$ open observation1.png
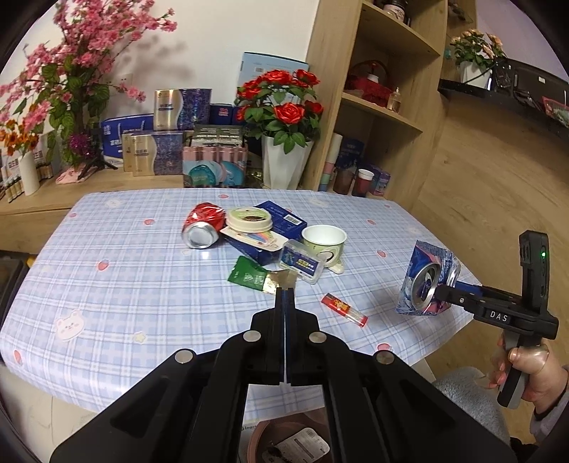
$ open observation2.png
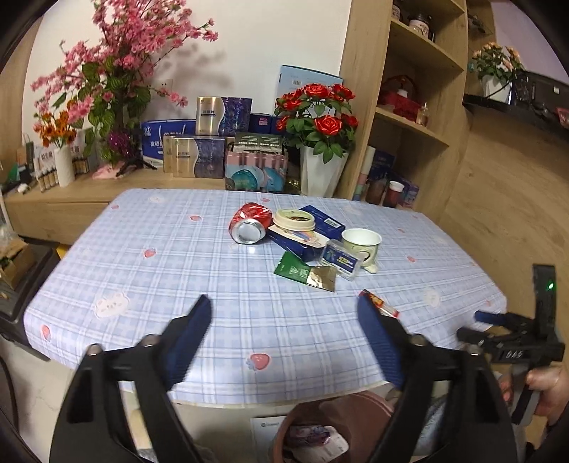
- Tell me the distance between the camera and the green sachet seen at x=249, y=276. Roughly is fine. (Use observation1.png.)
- About 352 millimeters
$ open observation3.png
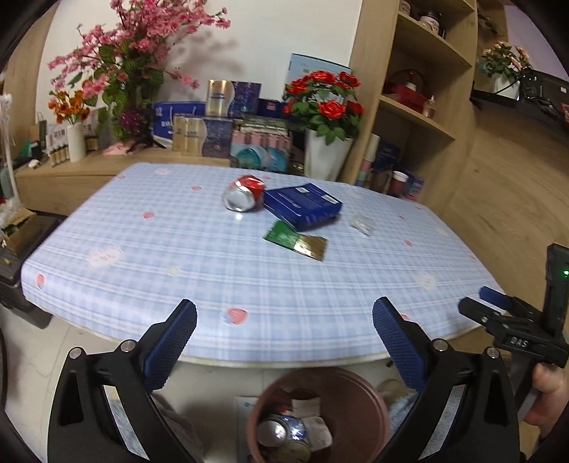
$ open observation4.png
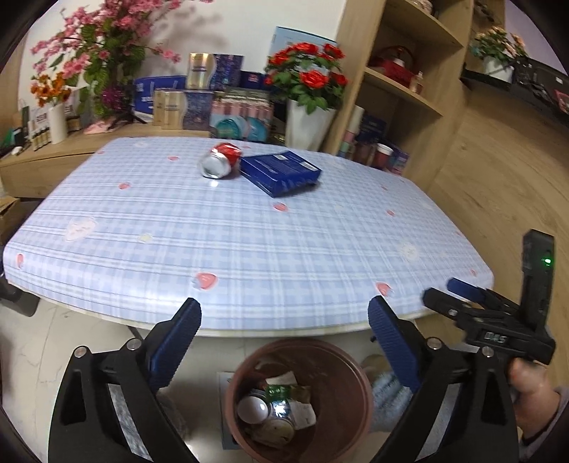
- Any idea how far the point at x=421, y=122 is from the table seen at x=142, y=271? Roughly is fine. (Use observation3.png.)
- About 1043 millimeters
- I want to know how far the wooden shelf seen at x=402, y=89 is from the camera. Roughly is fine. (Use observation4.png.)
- About 557 millimeters
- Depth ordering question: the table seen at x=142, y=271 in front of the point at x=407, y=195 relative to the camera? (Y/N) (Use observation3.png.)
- Y
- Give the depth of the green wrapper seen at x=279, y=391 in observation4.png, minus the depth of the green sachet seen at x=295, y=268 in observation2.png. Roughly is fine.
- 66 millimeters
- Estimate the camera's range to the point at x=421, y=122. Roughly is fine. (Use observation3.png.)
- About 697 millimeters
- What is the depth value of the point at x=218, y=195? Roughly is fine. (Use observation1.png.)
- About 599 millimeters
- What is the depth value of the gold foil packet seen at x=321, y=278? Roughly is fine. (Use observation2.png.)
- About 382 millimeters
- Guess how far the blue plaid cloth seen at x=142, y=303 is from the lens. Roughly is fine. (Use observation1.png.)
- About 274 millimeters
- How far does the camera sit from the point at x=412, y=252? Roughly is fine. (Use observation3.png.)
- About 471 millimeters
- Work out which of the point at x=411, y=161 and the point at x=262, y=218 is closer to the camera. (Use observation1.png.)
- The point at x=262, y=218
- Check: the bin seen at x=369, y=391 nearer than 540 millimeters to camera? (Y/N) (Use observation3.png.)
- Y
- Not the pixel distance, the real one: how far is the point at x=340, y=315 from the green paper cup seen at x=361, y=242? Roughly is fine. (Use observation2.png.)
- About 169 millimeters
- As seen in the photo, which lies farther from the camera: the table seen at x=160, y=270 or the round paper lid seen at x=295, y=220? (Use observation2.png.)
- The round paper lid
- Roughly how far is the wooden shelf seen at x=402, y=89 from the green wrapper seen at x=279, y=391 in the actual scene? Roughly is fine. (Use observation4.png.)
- About 1012 millimeters
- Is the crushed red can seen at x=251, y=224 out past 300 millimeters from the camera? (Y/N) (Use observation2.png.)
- Y
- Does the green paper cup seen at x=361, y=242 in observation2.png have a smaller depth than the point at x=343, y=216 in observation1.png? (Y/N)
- Y
